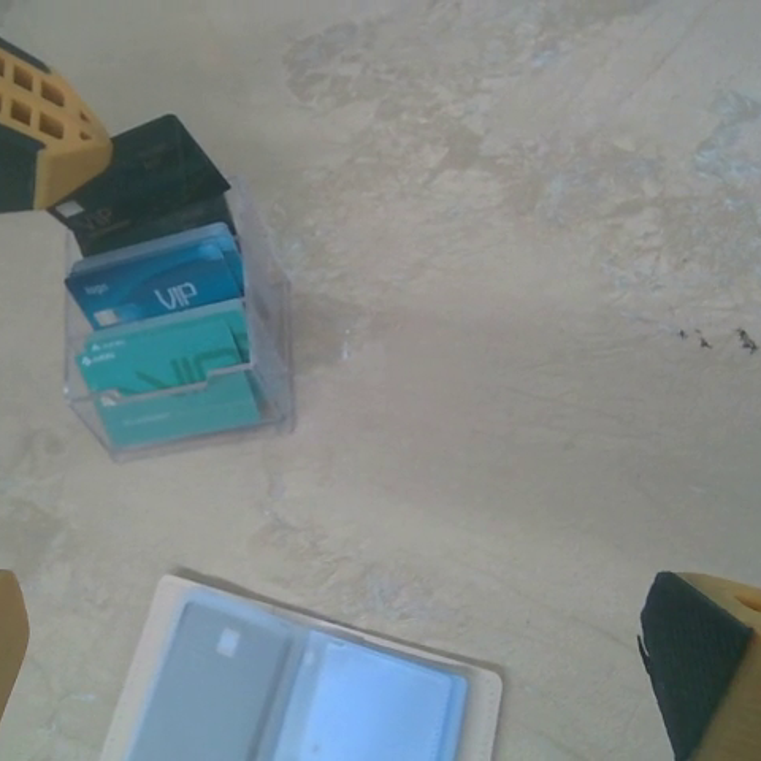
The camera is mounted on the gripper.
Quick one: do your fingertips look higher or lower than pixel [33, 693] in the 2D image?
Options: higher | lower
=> higher
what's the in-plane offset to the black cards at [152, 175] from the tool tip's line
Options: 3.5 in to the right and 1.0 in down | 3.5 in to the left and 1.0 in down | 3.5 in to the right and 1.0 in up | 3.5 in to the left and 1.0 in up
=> 3.5 in to the left and 1.0 in up
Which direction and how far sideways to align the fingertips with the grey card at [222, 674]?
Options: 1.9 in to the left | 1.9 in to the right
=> 1.9 in to the left
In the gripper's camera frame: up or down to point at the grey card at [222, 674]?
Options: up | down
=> down
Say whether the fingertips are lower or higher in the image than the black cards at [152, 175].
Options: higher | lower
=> lower
